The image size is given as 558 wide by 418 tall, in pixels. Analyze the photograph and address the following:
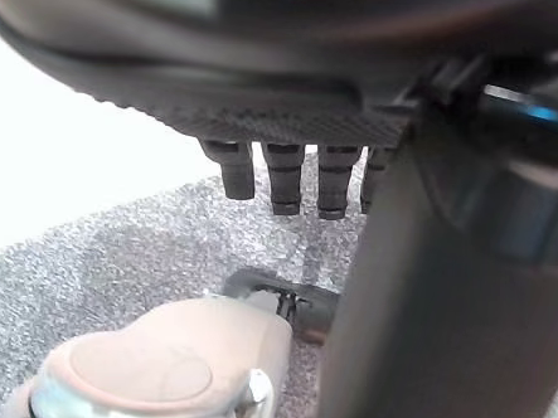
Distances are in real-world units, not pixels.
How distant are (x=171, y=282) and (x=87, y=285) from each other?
0.353ft

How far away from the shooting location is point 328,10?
50 mm

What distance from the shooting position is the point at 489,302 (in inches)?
2.22

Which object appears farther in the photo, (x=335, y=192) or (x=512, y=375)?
(x=335, y=192)

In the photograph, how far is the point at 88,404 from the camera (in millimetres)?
161

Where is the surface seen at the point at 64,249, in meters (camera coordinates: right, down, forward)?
(-0.278, 0.055, 0.518)

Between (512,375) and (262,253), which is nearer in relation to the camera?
(512,375)

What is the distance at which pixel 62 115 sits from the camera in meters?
0.53

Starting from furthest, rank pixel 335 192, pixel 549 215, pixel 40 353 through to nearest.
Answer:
pixel 40 353 → pixel 335 192 → pixel 549 215

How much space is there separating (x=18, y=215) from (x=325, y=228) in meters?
0.40

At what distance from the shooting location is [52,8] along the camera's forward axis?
0.06 m

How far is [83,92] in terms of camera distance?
71 millimetres

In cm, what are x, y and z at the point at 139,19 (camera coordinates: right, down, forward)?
(-1.9, -2.5, 5.5)

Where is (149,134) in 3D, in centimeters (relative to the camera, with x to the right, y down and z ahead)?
(-16.9, -9.7, 52.7)

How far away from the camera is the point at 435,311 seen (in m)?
0.06

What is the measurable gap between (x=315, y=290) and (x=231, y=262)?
11.8 centimetres

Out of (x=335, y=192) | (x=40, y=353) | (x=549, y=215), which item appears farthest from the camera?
(x=40, y=353)

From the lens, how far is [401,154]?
0.07 m

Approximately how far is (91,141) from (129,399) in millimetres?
439

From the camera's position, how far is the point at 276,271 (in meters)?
0.51

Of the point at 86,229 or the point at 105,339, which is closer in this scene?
the point at 105,339

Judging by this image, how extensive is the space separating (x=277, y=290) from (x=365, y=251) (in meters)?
0.41
